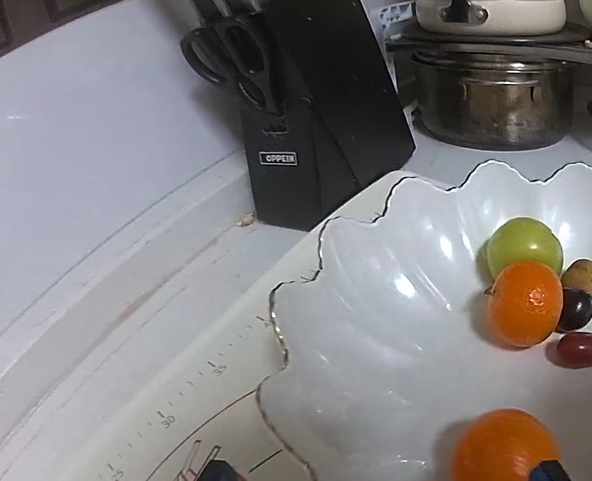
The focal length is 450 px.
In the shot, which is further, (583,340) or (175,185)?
(175,185)

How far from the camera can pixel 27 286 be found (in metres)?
0.317

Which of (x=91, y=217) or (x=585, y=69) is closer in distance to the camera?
(x=91, y=217)

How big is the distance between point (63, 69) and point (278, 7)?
0.558 feet

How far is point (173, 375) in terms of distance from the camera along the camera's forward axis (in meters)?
0.295

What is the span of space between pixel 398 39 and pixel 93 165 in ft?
1.165

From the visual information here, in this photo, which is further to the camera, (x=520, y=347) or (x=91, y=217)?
(x=91, y=217)

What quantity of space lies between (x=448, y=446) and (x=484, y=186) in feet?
0.574

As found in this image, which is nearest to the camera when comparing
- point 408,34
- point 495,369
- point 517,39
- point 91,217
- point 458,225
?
point 495,369

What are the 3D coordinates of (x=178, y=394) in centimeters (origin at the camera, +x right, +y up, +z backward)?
(-8.1, -9.8, -27.8)

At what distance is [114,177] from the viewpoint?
1.190ft

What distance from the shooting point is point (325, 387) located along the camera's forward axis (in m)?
0.199

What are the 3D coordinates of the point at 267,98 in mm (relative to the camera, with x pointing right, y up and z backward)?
(-26, 114, -345)

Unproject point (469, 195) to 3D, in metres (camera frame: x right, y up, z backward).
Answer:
(0.113, 0.033, -0.281)

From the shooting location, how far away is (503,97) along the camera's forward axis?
42.7 cm

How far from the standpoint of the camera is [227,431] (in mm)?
242

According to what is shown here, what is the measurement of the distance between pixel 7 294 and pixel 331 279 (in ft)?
0.855

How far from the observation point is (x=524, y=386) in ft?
0.666

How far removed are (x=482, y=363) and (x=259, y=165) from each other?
0.862 ft

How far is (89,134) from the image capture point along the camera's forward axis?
336mm

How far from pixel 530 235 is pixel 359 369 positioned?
0.127 metres

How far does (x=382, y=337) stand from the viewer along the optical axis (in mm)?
243

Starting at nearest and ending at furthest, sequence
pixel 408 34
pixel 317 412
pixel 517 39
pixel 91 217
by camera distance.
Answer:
pixel 317 412 < pixel 91 217 < pixel 517 39 < pixel 408 34
